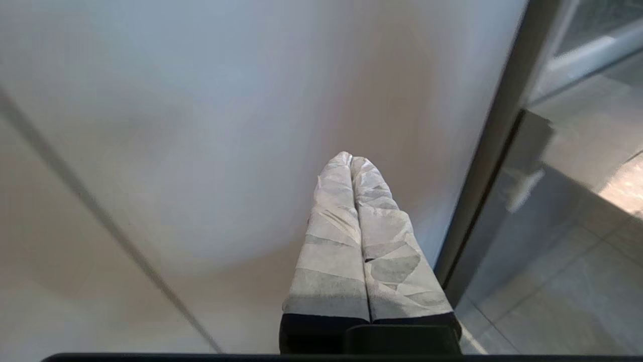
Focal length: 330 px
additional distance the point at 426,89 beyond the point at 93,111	17.2 centimeters
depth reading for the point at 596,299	106.5 centimeters
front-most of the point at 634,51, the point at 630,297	the point at 634,51
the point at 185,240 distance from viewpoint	34.7 centimeters
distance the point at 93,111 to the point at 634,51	85.2 centimeters
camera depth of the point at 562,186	68.7 centimeters
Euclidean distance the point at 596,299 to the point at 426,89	114.0 centimeters
